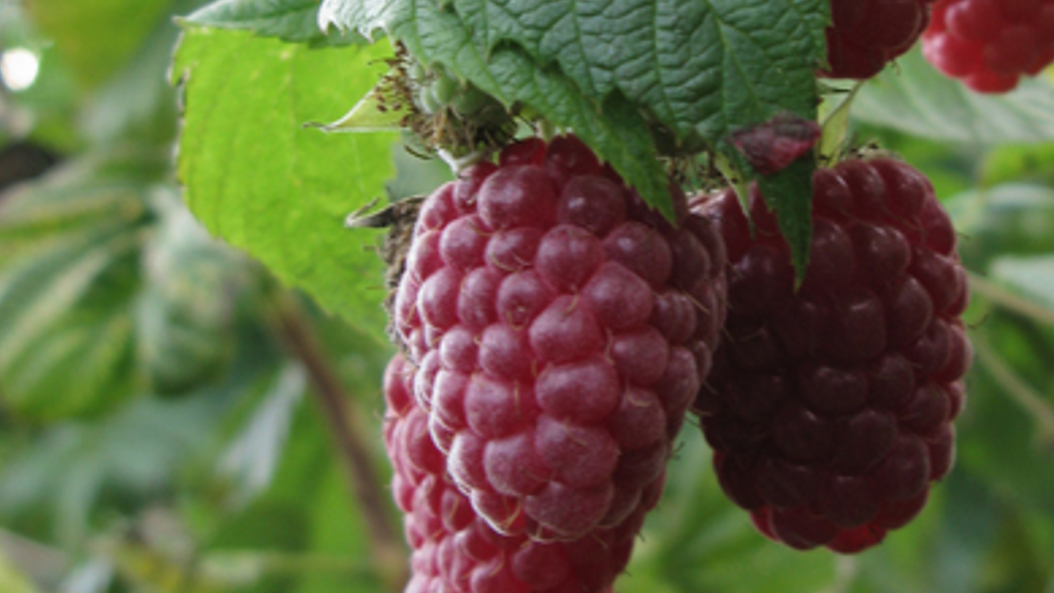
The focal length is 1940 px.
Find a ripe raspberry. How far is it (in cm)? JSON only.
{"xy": [556, 334], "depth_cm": 12.1}
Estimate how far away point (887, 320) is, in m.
0.133
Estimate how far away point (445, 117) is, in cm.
12.8
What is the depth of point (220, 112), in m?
0.145
